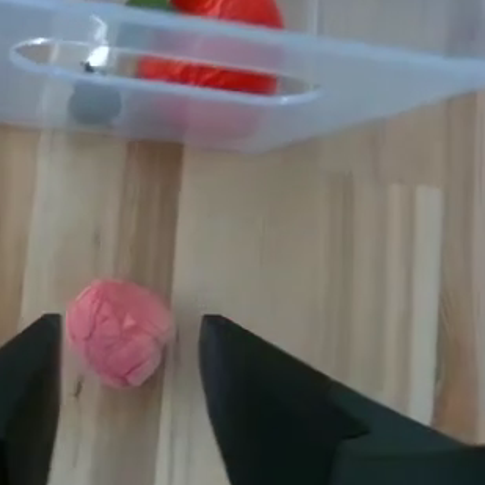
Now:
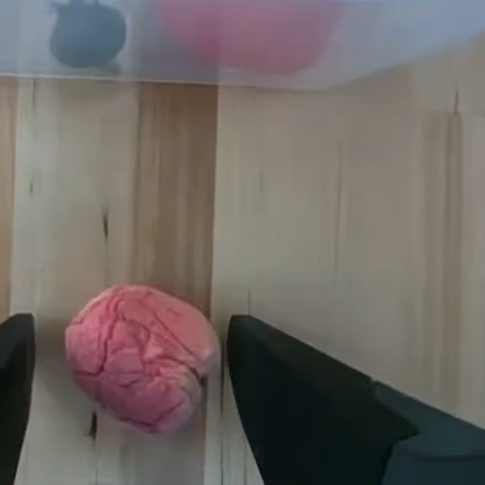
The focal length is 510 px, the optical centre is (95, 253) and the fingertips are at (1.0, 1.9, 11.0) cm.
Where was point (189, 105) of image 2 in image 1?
[161, 157]
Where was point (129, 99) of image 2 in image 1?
[121, 148]
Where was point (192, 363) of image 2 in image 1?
[155, 333]
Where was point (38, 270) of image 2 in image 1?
[46, 267]
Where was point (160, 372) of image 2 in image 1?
[132, 338]
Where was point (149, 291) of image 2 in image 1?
[127, 283]
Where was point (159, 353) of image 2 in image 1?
[132, 325]
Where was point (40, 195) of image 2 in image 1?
[50, 214]
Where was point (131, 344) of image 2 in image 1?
[113, 318]
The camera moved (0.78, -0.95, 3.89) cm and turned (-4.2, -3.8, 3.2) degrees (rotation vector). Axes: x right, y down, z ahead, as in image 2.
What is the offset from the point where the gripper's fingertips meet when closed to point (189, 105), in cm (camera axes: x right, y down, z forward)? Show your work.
In image 1: (161, 157)
Lens distortion: small
Corrected for the turn = (161, 157) rotated by (4.2, 3.8, -3.2) degrees = (190, 112)
Shift in y = 112 − 105 = 7 px, too small to triangulate
Estimated depth ≈ 11.0 cm
Right of the camera = (x − centre x) × depth / focal length = (189 − 95) × 11.0 / 510 = 2.0 cm
Down from the camera = (y − centre y) × depth / focal length = (105 − 253) × 11.0 / 510 = -3.2 cm
From the fingertips = (right, down, depth) − fingertips = (2.0, -3.2, 11.0) − (1.0, 1.9, 11.0) = (1.0, -5.1, 0.0) cm
Between the fingers? no
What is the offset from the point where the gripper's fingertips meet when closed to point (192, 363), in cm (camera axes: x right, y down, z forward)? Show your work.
In image 1: (155, 333)
Lens distortion: small
Corrected for the turn = (155, 333) rotated by (4.2, 3.8, -3.2) degrees = (192, 291)
Shift in y = 291 − 363 = -72 px
Pixels from centre = 291 − 253 = 38 px
Depth = (focal length × move down − pixels from centre × move ahead) / shift = (510 × (-0.95) − 38 × 3.89) / (-72) = (-484.5 − 147.82) / (-72) = -632.32 / (-72) = 8.8 cm
Right of the camera = (x − centre x) × depth / focal length = (192 − 95) × 8.8 / 510 = 1.7 cm
Down from the camera = (y − centre y) × depth / focal length = (363 − 253) × 8.8 / 510 = 1.9 cm
From the fingertips = (right, down, depth) − fingertips = (1.7, 1.9, 8.8) − (1.0, 1.9, 11.0) = (0.7, 0.0, -2.2) cm
Between the fingers? yes
